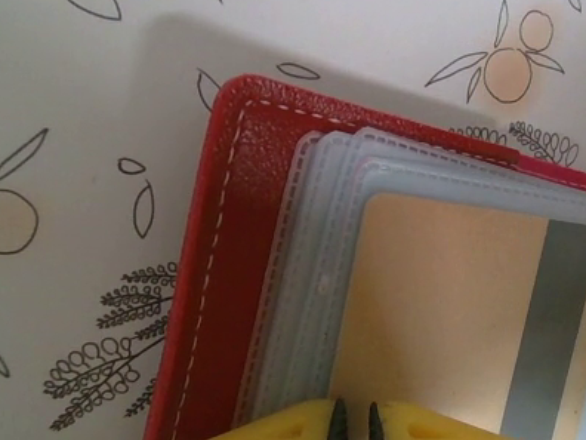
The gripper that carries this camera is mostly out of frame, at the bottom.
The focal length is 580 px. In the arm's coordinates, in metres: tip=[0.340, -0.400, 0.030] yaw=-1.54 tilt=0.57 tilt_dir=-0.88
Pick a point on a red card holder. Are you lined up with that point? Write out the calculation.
Red card holder: at (261, 117)
Going straight down, the gripper lands at: (356, 425)
Error right in the picture ≈ -0.014 m
Error up in the picture ≈ 0.049 m
Picture right, in the arm's axes = (cos(yaw), sin(yaw)) = (cos(-1.54), sin(-1.54)) = (0.031, -1.000)
Picture up, in the arm's axes = (-sin(yaw), cos(yaw)) = (1.000, 0.031)
Move = error right × picture right + error up × picture up = -0.014 × (0.031, -1.000) + 0.049 × (1.000, 0.031) = (0.049, 0.016) m
New position = tip + move = (0.340, -0.400) + (0.049, 0.016) = (0.389, -0.384) m
Length of the move = √(0.049² + 0.016²) = 0.052 m
Lined up (within 0.02 m)? 0.052 ≥ 0.02, so no
